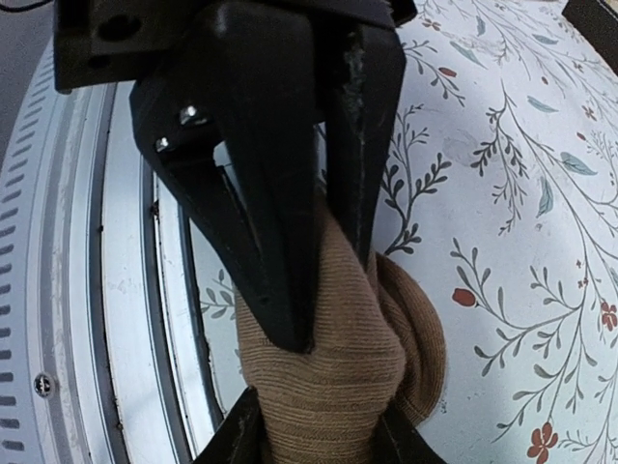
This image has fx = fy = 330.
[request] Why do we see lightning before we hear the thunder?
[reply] We see lightning first because light travels much faster than sound.
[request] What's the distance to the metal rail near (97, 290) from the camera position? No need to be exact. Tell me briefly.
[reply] Roughly 0.12 meters.
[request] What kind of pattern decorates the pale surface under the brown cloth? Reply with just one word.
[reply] Floral
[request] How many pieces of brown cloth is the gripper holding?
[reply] The gripper is holding one piece of brown cloth.
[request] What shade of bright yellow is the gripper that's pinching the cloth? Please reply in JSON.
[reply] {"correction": "The gripper is not yellow", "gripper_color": "black"}
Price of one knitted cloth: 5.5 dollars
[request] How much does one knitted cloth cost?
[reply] One knitted cloth costs 5.5 dollars.
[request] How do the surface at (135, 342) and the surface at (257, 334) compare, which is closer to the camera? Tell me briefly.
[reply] Pretty sure it's the surface at (257, 334).
